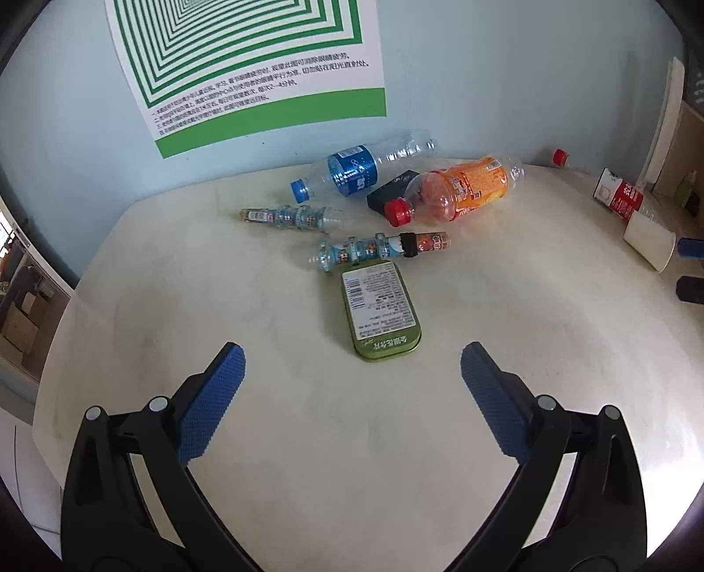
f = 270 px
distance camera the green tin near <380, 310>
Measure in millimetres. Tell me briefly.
The green tin near <380, 310> appears at a camera distance of 228 millimetres.
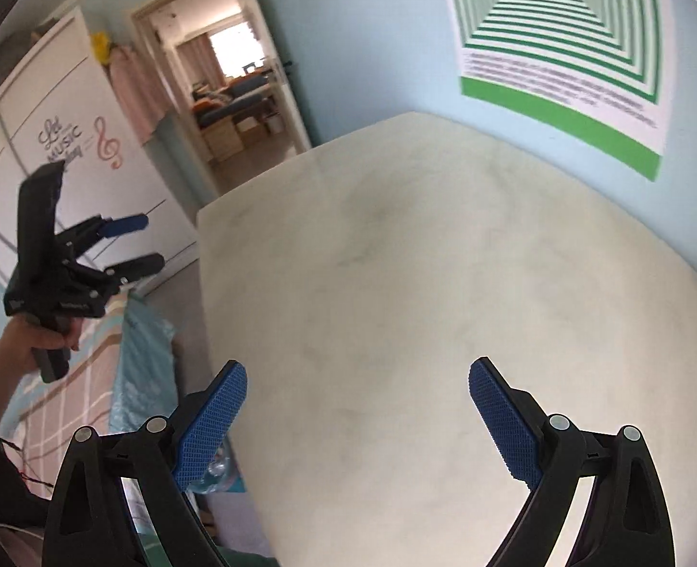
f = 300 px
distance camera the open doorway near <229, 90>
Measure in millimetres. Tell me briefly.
The open doorway near <229, 90> appears at a camera distance of 3454 millimetres.
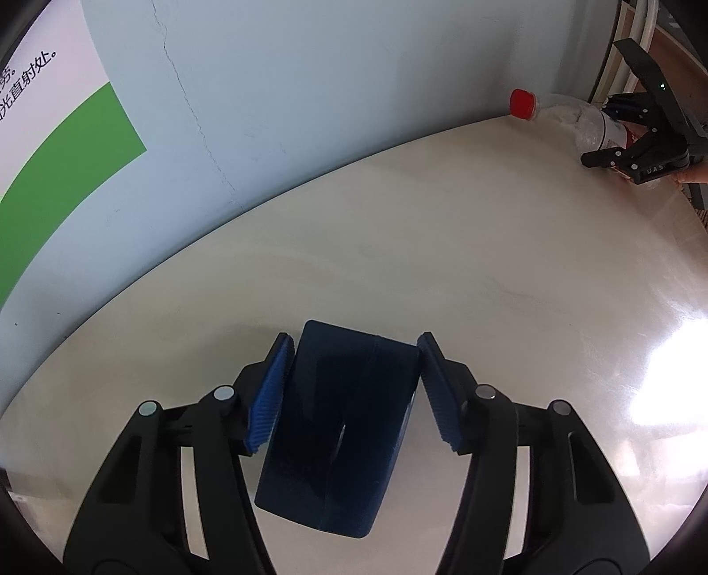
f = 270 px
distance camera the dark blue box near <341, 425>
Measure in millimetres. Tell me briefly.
The dark blue box near <341, 425> appears at a camera distance of 94 millimetres.
